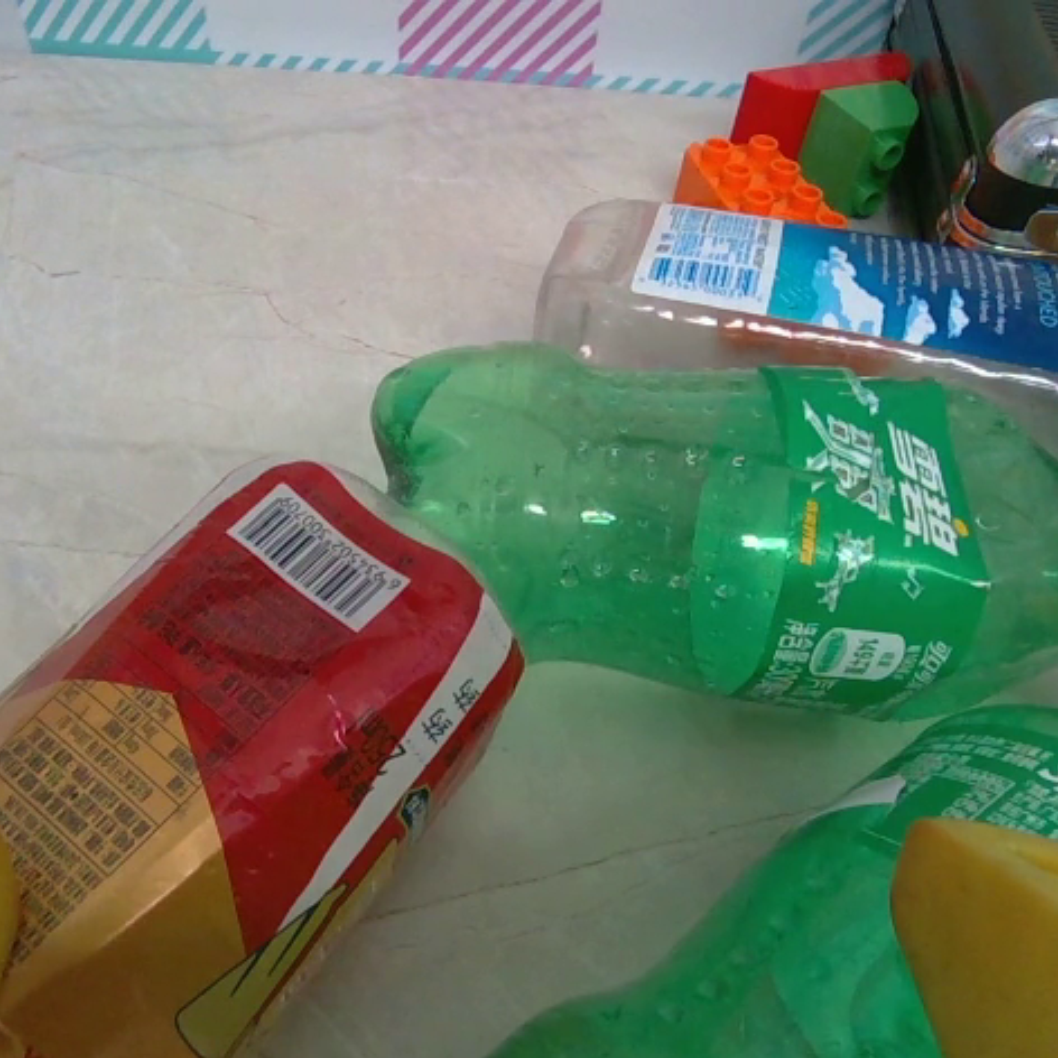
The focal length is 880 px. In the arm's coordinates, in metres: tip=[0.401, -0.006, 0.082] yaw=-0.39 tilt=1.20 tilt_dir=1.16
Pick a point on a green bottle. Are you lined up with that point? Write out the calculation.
Green bottle: pixel (819, 539)
Where the gripper would land if lowered straight down: (432, 1027)
Offset right in the picture: about 0.057 m
Offset up in the picture: about 0.054 m
Picture right, in the arm's axes = (cos(yaw), sin(yaw)) = (cos(-0.39), sin(-0.39)) = (0.925, -0.380)
Picture up, in the arm's axes = (-sin(yaw), cos(yaw)) = (0.380, 0.925)
Move = offset right * picture right + offset up * picture up = 0.057 * (0.925, -0.380) + 0.054 * (0.380, 0.925) = (0.073, 0.028) m
New position = tip + move = (0.401, -0.006) + (0.073, 0.028) = (0.474, 0.022) m
Length of the move = sqrt(0.073^2 + 0.028^2) = 0.078 m
Lined up (within 0.02 m)? 0.078 >= 0.02, so no
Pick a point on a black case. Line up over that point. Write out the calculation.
Black case: pixel (1043, 140)
Where the gripper would land if lowered straight down: (432, 1027)
Offset right in the picture: about 0.143 m
Offset up in the picture: about 0.175 m
Picture right, in the arm's axes = (cos(yaw), sin(yaw)) = (cos(-0.39), sin(-0.39)) = (0.925, -0.380)
Picture up, in the arm's axes = (-sin(yaw), cos(yaw)) = (0.380, 0.925)
Move = offset right * picture right + offset up * picture up = 0.143 * (0.925, -0.380) + 0.175 * (0.380, 0.925) = (0.199, 0.108) m
New position = tip + move = (0.401, -0.006) + (0.199, 0.108) = (0.600, 0.102) m
Length of the move = sqrt(0.199^2 + 0.108^2) = 0.226 m
Lined up before the move (within 0.02 m)? 0.226 >= 0.02, so no
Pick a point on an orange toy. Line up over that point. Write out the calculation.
Orange toy: pixel (749, 178)
Where the gripper would land if lowered straight down: (432, 1027)
Offset right in the picture: about 0.097 m
Offset up in the picture: about 0.231 m
Picture right, in the arm's axes = (cos(yaw), sin(yaw)) = (cos(-0.39), sin(-0.39)) = (0.925, -0.380)
Picture up, in the arm's axes = (-sin(yaw), cos(yaw)) = (0.380, 0.925)
Move = offset right * picture right + offset up * picture up = 0.097 * (0.925, -0.380) + 0.231 * (0.380, 0.925) = (0.178, 0.177) m
New position = tip + move = (0.401, -0.006) + (0.178, 0.177) = (0.579, 0.171) m
Length of the move = sqrt(0.178^2 + 0.177^2) = 0.251 m
Lined up before the move (within 0.02 m)? 0.251 >= 0.02, so no
